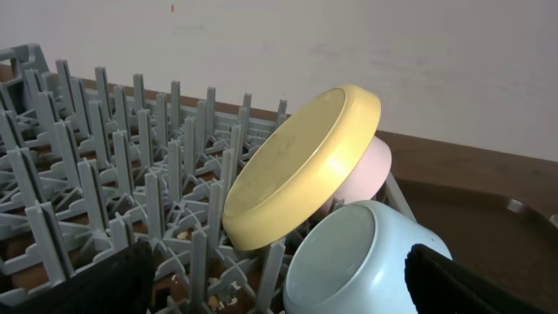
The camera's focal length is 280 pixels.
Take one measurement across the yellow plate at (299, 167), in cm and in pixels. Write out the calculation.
Real span ≈ 16.0 cm
Edges: (229, 237), (372, 94)
Span in pixels = √((372 - 229)² + (237 - 94)²) = 202 px
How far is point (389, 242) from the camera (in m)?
0.155
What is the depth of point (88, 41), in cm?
54.3
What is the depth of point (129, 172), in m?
0.299
